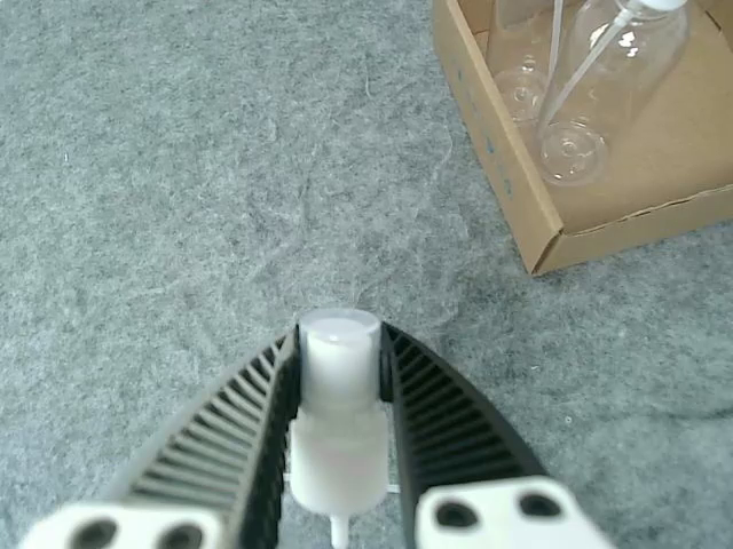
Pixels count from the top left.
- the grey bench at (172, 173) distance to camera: 12.2 inches
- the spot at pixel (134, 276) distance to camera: 11.5 inches
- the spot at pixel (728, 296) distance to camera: 9.8 inches
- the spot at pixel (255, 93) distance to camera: 12.7 inches
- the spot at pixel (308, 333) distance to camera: 5.1 inches
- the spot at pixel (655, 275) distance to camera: 10.1 inches
